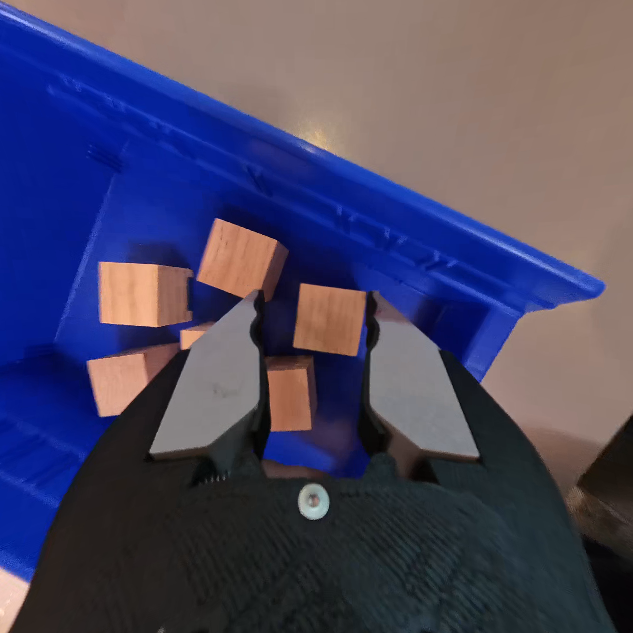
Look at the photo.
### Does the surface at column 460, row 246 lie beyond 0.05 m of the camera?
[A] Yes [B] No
[A]

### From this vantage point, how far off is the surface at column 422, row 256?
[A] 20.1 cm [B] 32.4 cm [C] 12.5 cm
[C]

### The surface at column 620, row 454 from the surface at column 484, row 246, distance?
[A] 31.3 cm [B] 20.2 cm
[A]

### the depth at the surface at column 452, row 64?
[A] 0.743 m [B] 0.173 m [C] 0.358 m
[B]

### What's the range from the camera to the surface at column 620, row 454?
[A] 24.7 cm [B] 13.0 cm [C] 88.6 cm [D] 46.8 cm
[A]

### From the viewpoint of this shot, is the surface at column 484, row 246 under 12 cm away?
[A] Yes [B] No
[A]

